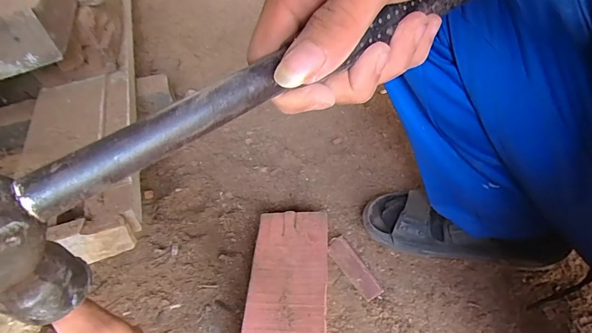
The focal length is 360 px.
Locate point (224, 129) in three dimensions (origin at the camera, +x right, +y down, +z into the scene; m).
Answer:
(-0.145, -0.075, 0.736)

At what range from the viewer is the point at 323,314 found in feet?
1.416

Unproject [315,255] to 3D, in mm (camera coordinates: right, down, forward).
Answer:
(26, 119, 489)

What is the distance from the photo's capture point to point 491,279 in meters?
0.519

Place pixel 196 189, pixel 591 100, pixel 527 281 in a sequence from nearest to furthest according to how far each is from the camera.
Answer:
pixel 591 100 < pixel 527 281 < pixel 196 189

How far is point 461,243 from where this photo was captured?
0.498 metres

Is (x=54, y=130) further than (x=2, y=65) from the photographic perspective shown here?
Yes

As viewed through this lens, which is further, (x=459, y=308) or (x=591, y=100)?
(x=459, y=308)

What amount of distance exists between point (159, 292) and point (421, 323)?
13.97 inches

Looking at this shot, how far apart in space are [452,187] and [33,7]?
0.530 metres

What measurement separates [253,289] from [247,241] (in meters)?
0.117

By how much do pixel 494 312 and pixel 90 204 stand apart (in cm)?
53.1

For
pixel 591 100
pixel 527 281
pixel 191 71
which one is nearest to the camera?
pixel 591 100

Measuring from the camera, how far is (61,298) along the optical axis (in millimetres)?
145

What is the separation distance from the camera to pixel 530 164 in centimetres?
37.0

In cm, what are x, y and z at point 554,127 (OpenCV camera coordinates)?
(23.8, -3.6, 33.5)

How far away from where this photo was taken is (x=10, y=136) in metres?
0.631

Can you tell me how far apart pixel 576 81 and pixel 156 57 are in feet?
2.765

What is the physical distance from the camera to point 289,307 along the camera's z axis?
17.25 inches

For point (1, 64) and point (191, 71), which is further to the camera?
point (191, 71)

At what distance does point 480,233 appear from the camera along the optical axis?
482 millimetres

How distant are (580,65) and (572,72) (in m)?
0.010

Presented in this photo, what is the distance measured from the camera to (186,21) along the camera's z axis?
1065mm
